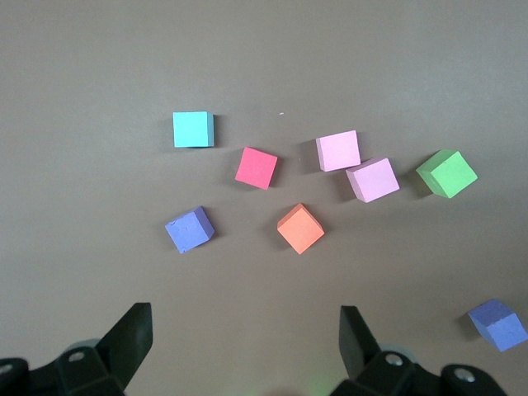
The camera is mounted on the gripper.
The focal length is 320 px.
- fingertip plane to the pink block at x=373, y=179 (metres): 0.397
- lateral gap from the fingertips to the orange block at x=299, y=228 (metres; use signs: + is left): -0.069
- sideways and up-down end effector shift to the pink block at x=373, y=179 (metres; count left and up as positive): [-0.195, 0.066]
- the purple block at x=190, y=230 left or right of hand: left
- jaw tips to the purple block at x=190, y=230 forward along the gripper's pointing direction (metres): 0.415
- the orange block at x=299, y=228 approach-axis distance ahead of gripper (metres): 0.408
